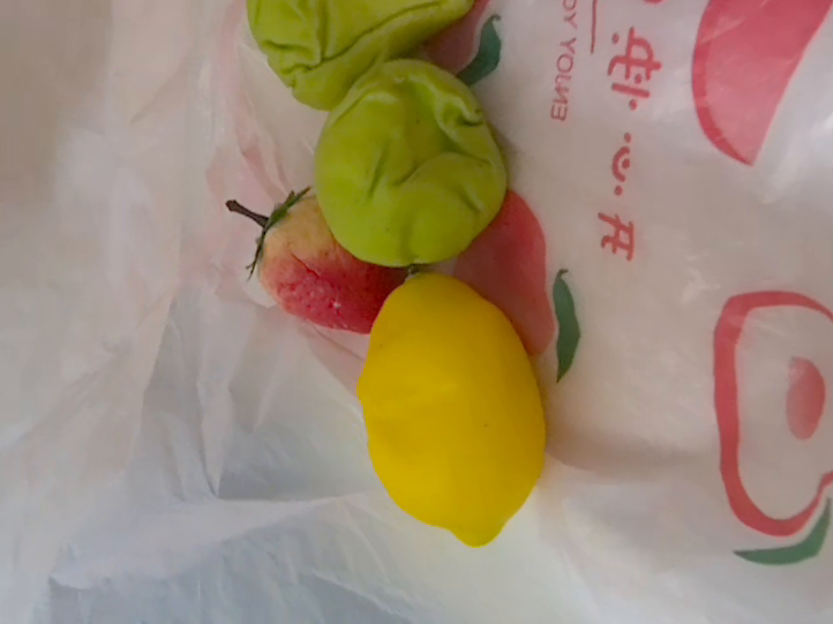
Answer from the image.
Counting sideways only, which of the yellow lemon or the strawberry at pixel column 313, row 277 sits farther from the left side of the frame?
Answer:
The yellow lemon
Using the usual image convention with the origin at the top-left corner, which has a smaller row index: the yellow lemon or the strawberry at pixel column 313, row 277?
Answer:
The strawberry
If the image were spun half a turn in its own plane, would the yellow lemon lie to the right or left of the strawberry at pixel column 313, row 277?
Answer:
Left
